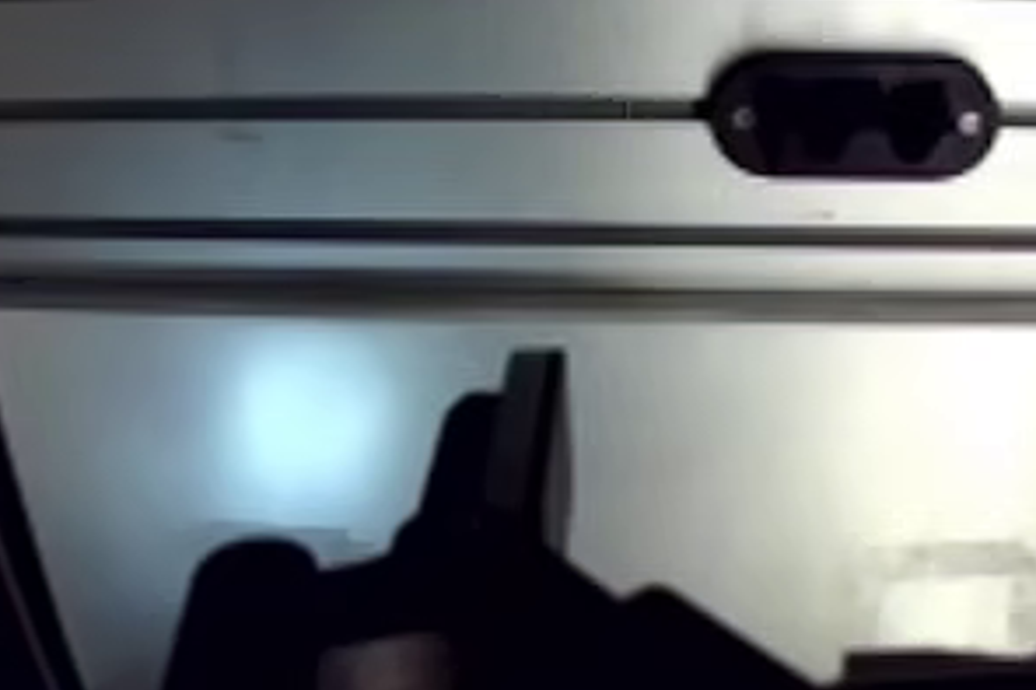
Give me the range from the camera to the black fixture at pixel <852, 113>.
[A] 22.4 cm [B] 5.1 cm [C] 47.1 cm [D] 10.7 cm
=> [C]
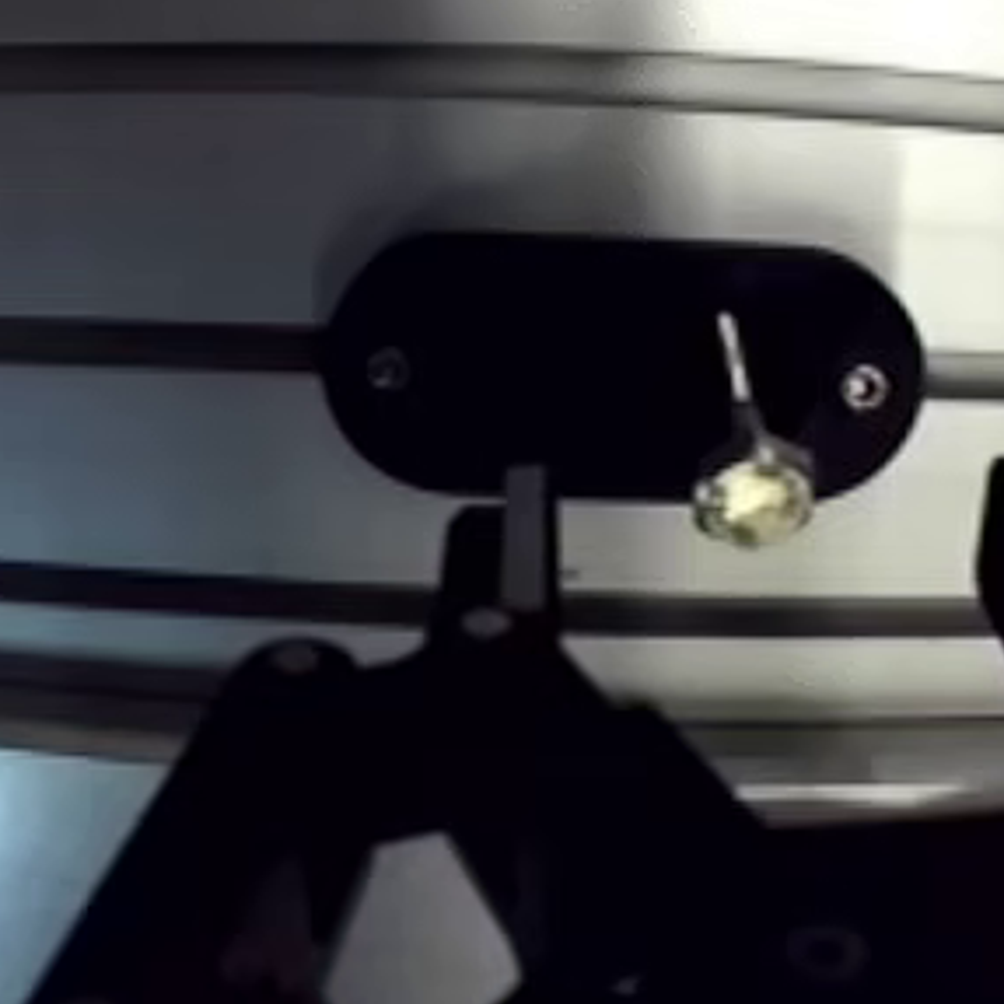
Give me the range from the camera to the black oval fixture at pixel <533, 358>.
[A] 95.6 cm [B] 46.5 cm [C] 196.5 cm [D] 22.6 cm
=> [D]
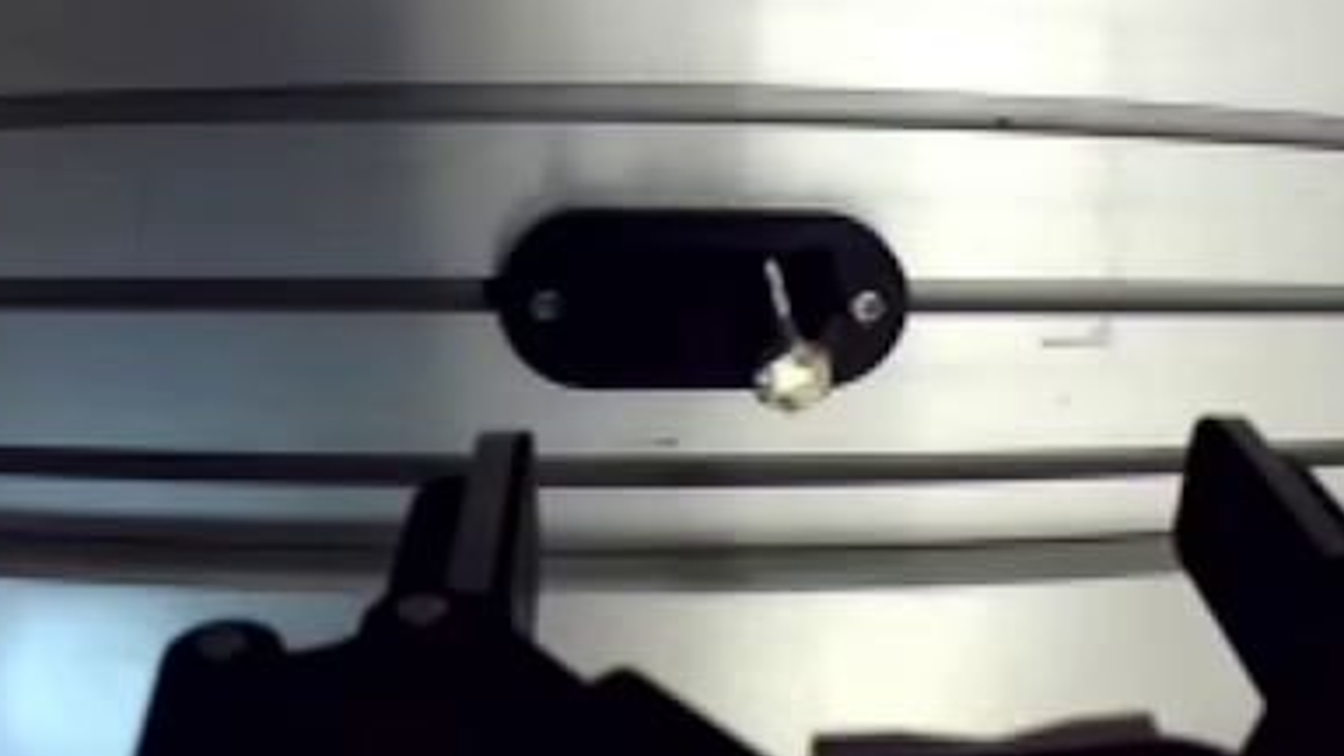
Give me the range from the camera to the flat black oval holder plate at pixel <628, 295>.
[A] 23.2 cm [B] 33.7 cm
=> [B]
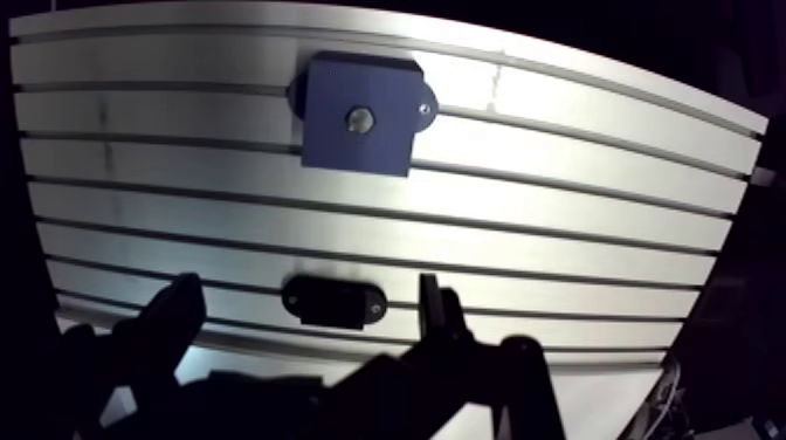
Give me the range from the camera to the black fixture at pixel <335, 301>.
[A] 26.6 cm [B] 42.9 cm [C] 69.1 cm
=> [B]
